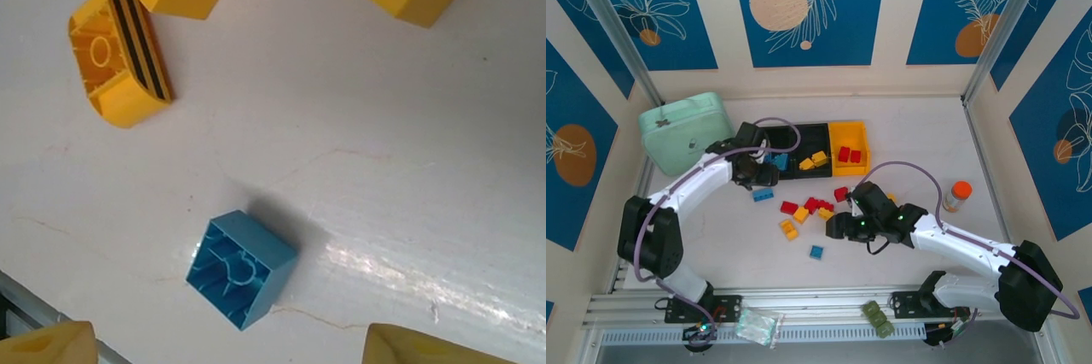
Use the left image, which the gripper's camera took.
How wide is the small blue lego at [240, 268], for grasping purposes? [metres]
0.037
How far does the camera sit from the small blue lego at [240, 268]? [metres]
0.194
